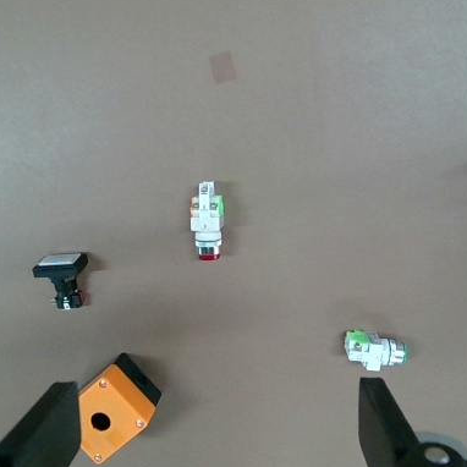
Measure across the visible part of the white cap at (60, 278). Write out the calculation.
Physical size ≈ 6.2 cm
Edge pixels: (60, 253), (60, 308)
Apparent size = 308 - 253 = 55 px
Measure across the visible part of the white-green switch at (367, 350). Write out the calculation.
Physical size ≈ 6.6 cm
Edge pixels: (345, 348), (406, 355)
Apparent size = √((406 - 345)² + (355 - 348)²) = 61 px
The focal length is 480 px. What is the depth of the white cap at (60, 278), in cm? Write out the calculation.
Depth = focal length × physical size / apparent size = 480 × 6.2 / 55 = 54.1 cm
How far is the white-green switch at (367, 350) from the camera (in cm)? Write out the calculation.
Depth = focal length × physical size / apparent size = 480 × 6.6 / 61 = 51.9 cm
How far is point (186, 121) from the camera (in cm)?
51.3
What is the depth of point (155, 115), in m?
0.514
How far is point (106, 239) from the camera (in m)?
0.539
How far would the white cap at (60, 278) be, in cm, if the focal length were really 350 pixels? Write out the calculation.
Depth = focal length × physical size / apparent size = 350 × 6.2 / 55 = 39.5 cm
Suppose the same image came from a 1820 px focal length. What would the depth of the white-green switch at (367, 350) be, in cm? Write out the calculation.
Depth = focal length × physical size / apparent size = 1820 × 6.6 / 61 = 196.9 cm
